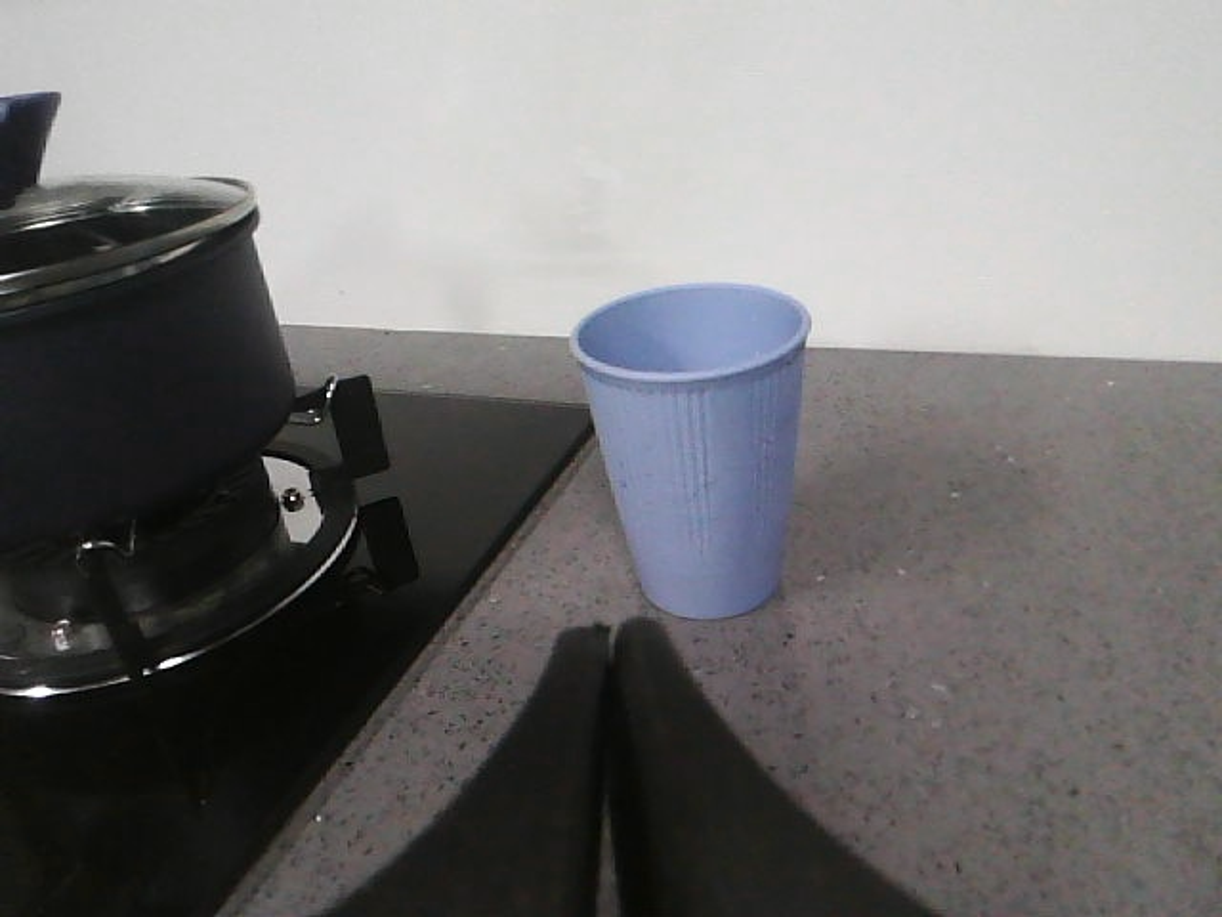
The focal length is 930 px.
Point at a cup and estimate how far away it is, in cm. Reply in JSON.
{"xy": [697, 449], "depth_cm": 29.5}
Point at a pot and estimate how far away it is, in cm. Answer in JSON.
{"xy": [125, 373], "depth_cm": 31.2}
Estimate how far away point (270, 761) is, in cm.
30.5
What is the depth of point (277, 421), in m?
0.375
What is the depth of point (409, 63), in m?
0.566
